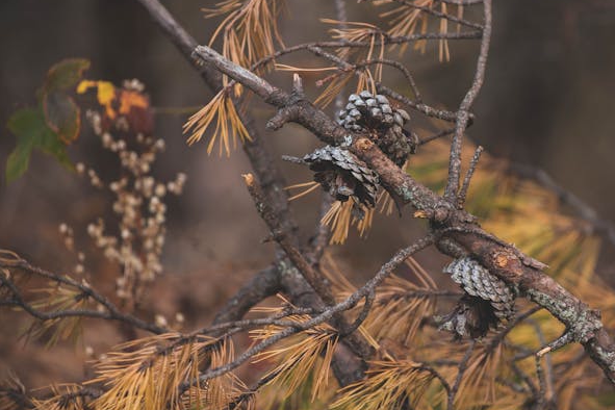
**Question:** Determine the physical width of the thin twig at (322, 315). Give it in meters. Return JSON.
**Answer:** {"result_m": 0.005}

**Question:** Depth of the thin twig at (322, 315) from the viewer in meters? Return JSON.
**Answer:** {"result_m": 0.578}

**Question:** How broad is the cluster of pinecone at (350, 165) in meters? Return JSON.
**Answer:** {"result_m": 0.062}

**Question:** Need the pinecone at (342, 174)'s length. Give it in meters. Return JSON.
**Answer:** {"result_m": 0.044}

